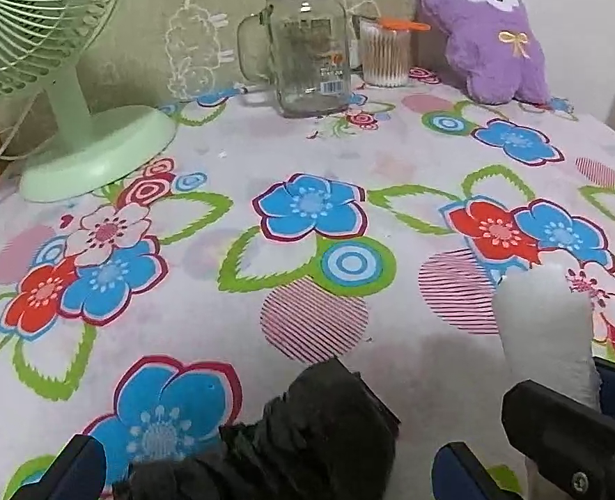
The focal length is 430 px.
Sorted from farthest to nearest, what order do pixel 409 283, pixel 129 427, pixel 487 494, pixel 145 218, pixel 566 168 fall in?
pixel 566 168 → pixel 145 218 → pixel 409 283 → pixel 129 427 → pixel 487 494

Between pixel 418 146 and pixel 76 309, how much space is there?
0.289 m

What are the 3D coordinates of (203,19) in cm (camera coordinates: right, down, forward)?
(-11.4, -27.8, 44.7)

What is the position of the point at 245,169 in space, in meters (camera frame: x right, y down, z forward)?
(-0.048, -0.065, 0.336)

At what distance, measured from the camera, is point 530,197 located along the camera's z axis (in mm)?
288

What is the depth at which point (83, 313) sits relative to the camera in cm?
22.8

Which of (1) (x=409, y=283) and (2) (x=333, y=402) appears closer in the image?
(2) (x=333, y=402)

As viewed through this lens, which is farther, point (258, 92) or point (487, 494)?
point (258, 92)

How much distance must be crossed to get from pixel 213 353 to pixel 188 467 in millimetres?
78

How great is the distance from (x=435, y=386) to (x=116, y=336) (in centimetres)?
16.5

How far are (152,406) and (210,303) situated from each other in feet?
0.218

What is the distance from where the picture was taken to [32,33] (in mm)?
226

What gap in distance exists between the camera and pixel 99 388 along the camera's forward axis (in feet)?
0.613

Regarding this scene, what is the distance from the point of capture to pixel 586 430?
0.072 m

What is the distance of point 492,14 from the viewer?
0.400 m

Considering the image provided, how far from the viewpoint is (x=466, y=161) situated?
0.328 metres

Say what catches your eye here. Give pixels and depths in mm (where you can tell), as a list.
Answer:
- cotton-swab pot [384,53]: 448 mm
- glass jar [306,42]
- flowered tablecloth [297,267]: 243 mm

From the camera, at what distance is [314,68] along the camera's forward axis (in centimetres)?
37.7
